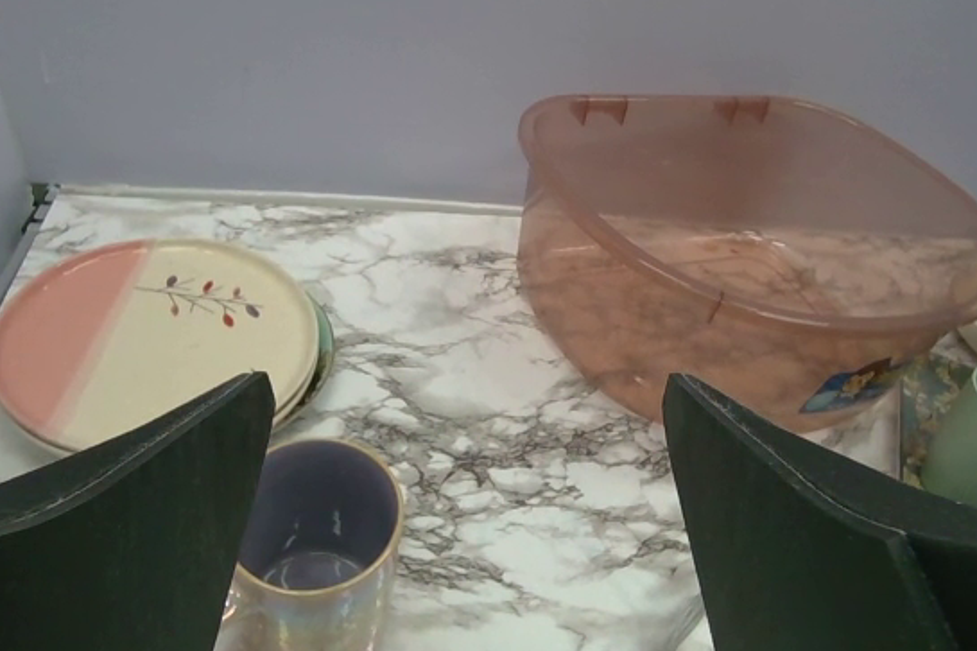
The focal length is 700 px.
Q1. How far should the end effector advance along its axis to be level with the pink-and-cream plate seen at column 126, row 330? Reply in plain English.
A1. Still 22.1 centimeters.

Q2. Do I correct left or right to get aligned with the pink-and-cream plate seen at column 126, row 330? Reply in plain English.
A2. Hmm, left.

